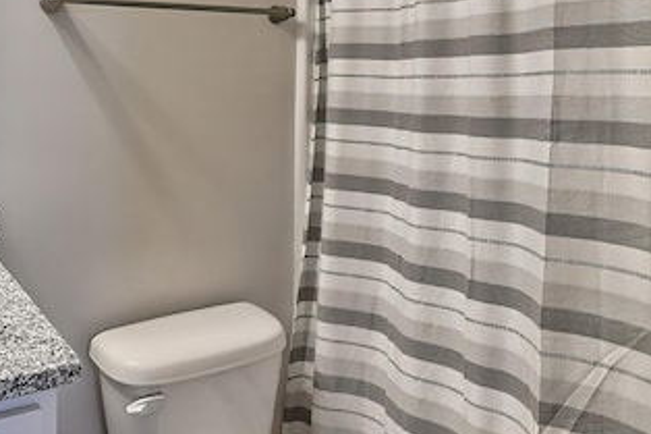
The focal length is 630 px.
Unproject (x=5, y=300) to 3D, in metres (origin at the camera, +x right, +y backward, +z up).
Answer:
(-0.54, -1.02, -0.14)

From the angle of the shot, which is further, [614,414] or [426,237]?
[426,237]

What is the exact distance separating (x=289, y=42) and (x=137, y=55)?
0.45 metres

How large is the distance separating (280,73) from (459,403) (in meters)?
0.88

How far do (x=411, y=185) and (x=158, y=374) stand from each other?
67 centimetres

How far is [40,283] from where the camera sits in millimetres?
1343

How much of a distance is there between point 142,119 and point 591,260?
3.11 ft

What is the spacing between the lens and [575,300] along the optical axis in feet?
3.91

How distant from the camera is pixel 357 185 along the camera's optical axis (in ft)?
5.21

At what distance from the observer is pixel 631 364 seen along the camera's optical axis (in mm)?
1157

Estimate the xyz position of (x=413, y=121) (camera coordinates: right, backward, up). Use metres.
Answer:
(0.18, -1.42, 0.21)

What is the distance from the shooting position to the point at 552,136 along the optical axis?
1.18 metres

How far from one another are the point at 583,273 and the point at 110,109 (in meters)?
0.99

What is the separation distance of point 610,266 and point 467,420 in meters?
0.44

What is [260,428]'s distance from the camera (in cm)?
157

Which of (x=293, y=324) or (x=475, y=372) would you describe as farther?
(x=293, y=324)

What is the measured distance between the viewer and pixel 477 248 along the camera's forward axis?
52.4 inches

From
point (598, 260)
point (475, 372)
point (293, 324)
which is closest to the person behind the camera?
point (598, 260)

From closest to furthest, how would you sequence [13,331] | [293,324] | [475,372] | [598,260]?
[13,331] → [598,260] → [475,372] → [293,324]

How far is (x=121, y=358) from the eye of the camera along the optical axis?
1340 millimetres

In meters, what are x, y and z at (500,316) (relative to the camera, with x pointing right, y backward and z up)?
(0.32, -1.33, -0.18)

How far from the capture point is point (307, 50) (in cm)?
168

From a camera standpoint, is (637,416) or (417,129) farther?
(417,129)
